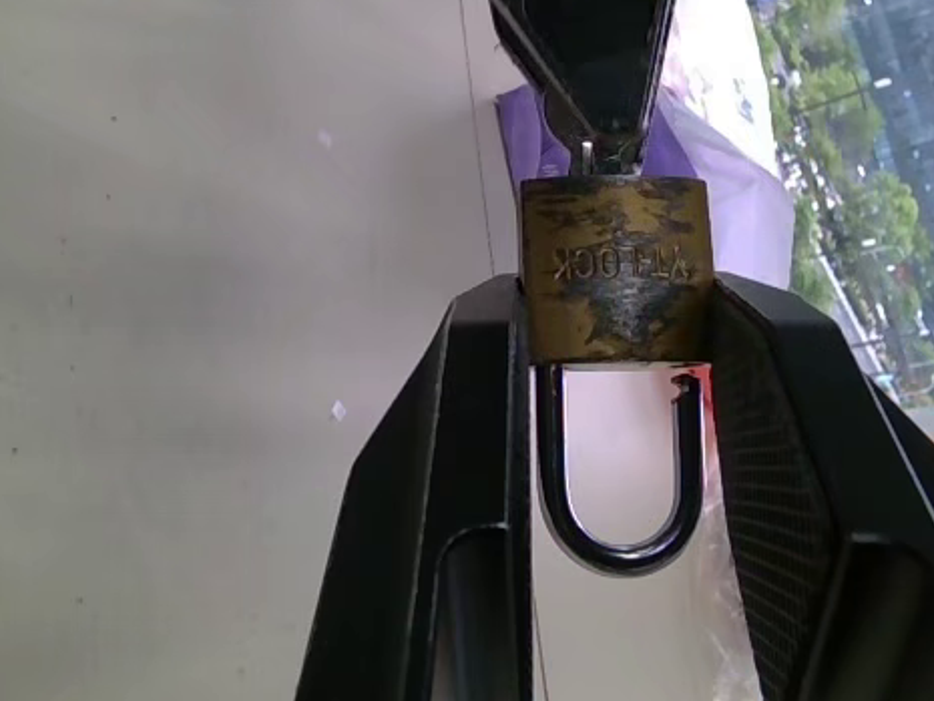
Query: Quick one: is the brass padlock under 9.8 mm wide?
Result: no
